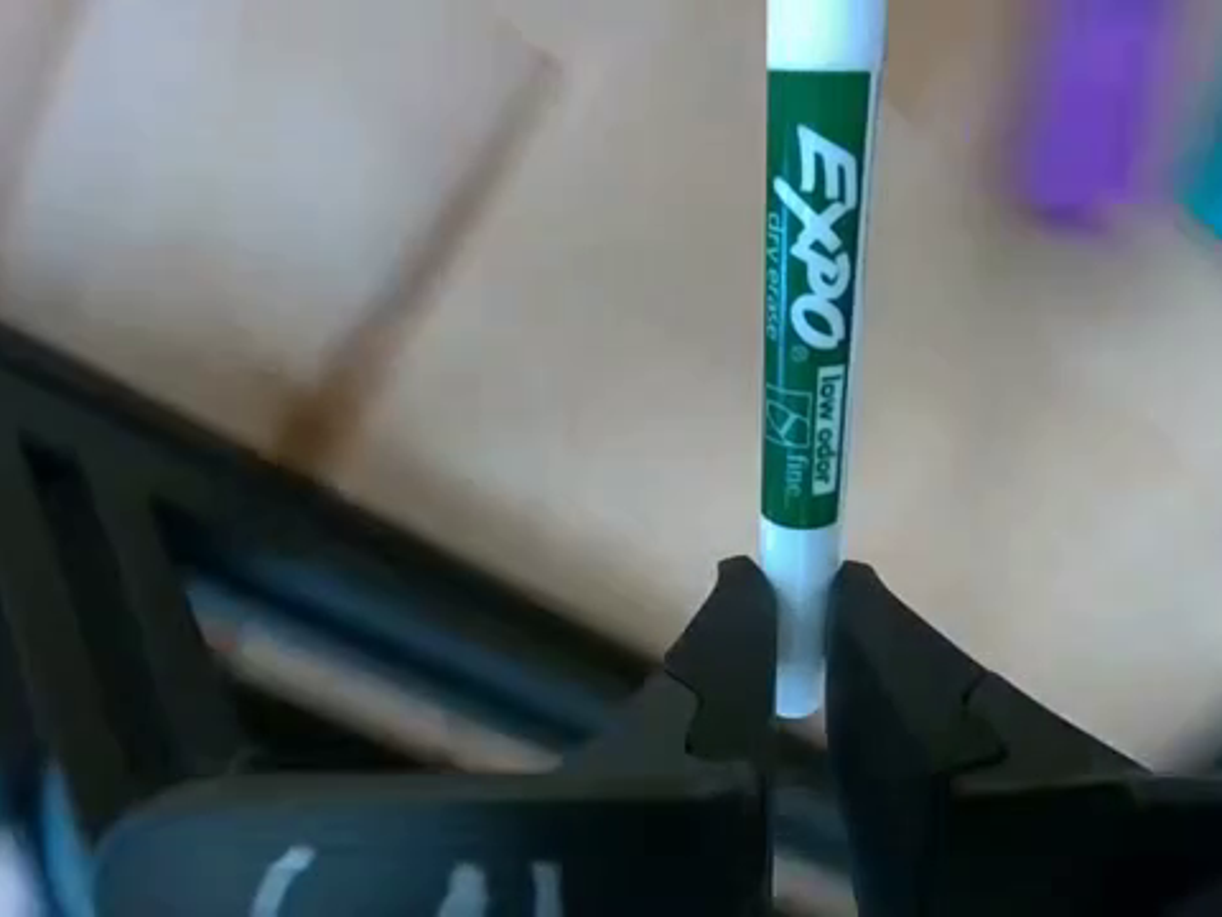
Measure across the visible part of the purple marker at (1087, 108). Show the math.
Physical size ≈ 1.7 cm
Edge pixels: (1028, 101), (1152, 116)
Size in the image = √((1152 − 1028)² + (116 − 101)²) = 125 px
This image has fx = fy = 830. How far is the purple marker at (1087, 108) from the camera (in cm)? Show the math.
Depth = focal length × physical size ÷ size in the image = 830 × 1.7 ÷ 125 = 11.3 cm
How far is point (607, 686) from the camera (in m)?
0.17
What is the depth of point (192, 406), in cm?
14.7
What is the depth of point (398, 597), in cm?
15.1
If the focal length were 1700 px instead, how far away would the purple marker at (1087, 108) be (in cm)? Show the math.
Depth = focal length × physical size ÷ size in the image = 1700 × 1.7 ÷ 125 = 23.1 cm
